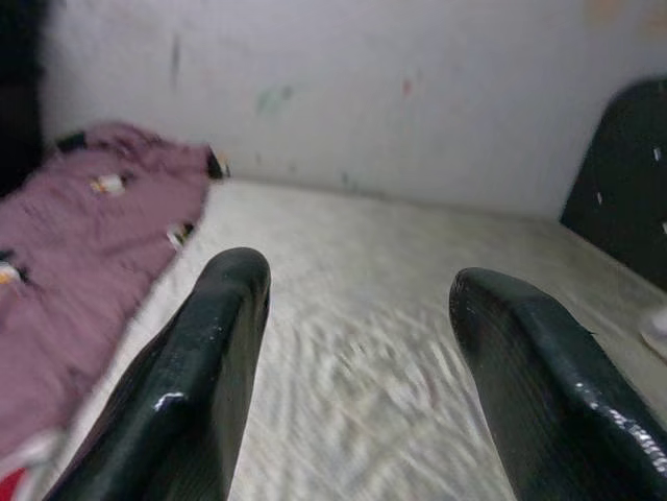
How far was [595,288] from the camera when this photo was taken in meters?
1.126

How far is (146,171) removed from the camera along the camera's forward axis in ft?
4.025

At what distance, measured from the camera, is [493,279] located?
88 millimetres

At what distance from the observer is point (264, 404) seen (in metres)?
0.581

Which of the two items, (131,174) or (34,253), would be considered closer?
(34,253)

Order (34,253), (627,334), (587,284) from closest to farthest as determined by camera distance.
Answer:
1. (34,253)
2. (627,334)
3. (587,284)

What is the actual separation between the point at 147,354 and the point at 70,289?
751 mm

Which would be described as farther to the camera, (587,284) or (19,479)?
(587,284)

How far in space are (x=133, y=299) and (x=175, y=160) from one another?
676mm

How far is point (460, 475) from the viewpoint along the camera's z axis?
0.529 meters

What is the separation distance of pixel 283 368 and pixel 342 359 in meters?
0.100

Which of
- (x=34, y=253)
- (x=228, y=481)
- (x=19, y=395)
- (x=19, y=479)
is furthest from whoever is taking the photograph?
(x=34, y=253)

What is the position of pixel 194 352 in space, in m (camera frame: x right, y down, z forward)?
(-0.020, 0.015, 0.062)

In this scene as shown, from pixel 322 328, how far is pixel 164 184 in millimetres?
686

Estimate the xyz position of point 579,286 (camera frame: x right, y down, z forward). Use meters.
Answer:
(0.657, 0.100, 1.121)

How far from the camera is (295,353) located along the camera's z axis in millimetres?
685

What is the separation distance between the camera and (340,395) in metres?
0.618

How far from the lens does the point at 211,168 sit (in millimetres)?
1333

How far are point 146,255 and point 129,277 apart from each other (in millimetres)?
87

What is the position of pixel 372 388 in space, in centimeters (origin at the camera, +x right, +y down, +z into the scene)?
(5.9, 21.2, 64.3)

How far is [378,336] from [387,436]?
0.722ft

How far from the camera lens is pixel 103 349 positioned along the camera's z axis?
0.601 m

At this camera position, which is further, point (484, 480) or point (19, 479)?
point (484, 480)
